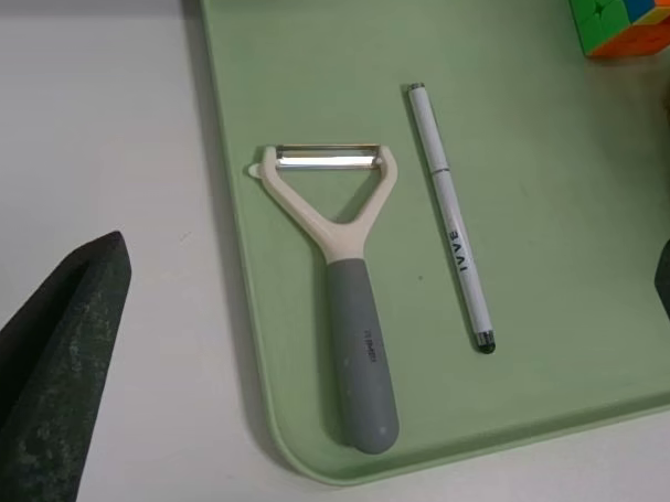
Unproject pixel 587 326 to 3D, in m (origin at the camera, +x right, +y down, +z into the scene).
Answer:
(0.132, 0.039, 0.370)

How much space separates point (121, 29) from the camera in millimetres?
330

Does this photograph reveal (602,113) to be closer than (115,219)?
No

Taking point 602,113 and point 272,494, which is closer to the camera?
point 272,494

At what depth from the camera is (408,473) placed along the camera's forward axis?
1.019 feet

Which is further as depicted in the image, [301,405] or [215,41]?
[215,41]

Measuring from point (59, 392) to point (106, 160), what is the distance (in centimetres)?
23.9

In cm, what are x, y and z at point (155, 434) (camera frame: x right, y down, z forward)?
(-7.4, 7.6, 29.1)

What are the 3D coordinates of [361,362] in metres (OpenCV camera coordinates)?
(0.011, 0.048, 0.303)

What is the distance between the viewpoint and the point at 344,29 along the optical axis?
0.366 metres

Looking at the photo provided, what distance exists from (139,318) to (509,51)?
0.809ft

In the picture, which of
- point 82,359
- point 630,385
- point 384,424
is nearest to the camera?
point 82,359

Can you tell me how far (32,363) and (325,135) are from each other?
0.269 meters

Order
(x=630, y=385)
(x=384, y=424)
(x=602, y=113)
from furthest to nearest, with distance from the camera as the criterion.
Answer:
(x=602, y=113) → (x=630, y=385) → (x=384, y=424)

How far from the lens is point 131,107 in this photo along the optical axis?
0.322 meters

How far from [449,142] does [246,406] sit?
16.9 centimetres

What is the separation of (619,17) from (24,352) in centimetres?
37.9

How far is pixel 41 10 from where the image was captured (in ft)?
1.049

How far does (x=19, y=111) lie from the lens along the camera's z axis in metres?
0.306

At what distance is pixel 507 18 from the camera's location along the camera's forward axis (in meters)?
0.403

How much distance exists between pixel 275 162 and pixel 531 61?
168 millimetres

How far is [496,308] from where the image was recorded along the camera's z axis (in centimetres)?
35.5

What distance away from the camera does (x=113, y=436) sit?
285mm
